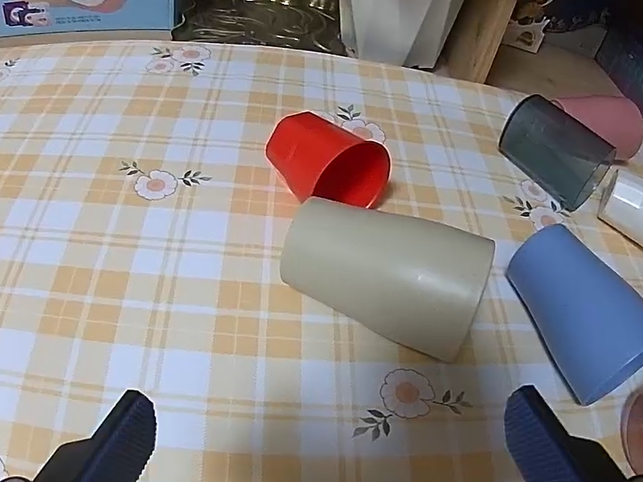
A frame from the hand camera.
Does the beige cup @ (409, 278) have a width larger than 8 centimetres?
No.
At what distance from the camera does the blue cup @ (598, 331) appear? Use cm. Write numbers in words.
Twenty-three centimetres.
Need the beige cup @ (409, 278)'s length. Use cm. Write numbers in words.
Ten centimetres.
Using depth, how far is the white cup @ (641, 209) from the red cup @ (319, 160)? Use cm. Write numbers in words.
Twenty-eight centimetres.
